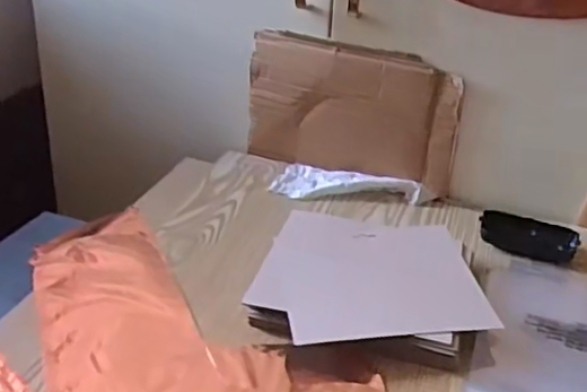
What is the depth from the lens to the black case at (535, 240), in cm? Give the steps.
Edge pixels: (479, 220), (579, 245)
Actual size parallel to the image plane ≈ 11.8 cm
Apparent size = √((579 - 479)² + (245 - 220)²) = 103 px
Focal length ≈ 670 px
Depth = focal length × actual size / apparent size = 670 × 11.8 / 103 = 76.8 cm
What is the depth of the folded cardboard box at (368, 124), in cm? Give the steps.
Edge pixels: (249, 93), (457, 132)
Actual size parallel to the image plane ≈ 27.0 cm
Apparent size = √((457 - 249)² + (132 - 93)²) = 212 px
Depth = focal length × actual size / apparent size = 670 × 27.0 / 212 = 85.3 cm
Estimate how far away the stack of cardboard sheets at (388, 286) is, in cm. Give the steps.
Edge pixels: (242, 302), (478, 283)
Actual size parallel to the image plane ≈ 23.0 cm
Apparent size = √((478 - 242)² + (302 - 283)²) = 237 px
Depth = focal length × actual size / apparent size = 670 × 23.0 / 237 = 65.0 cm
